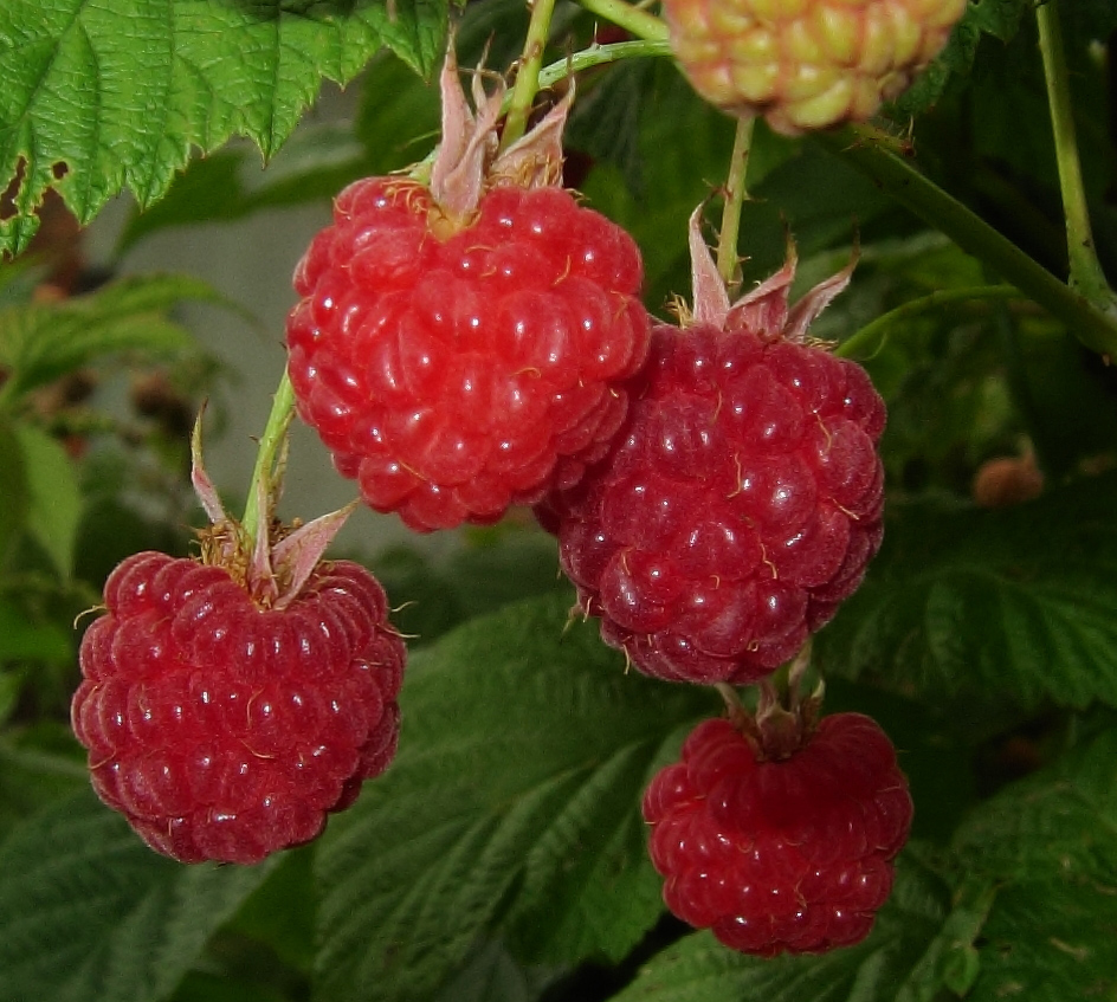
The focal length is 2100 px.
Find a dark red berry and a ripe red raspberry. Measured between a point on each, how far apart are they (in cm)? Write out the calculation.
Dark red berry: pixel (727, 504), depth ≈ 12.1 cm
Ripe red raspberry: pixel (465, 327), depth ≈ 11.0 cm
Offset in the image plane ≈ 1.7 cm
Depth offset = 12.1 - 11.0 = 1.1 cm
Straight-line distance = √(offset in the image plane² + depth offset²) = √(1.7² + 1.1²) = 2.0 cm
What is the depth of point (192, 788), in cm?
12.8
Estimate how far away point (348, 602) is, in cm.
13.0
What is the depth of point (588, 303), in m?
0.111
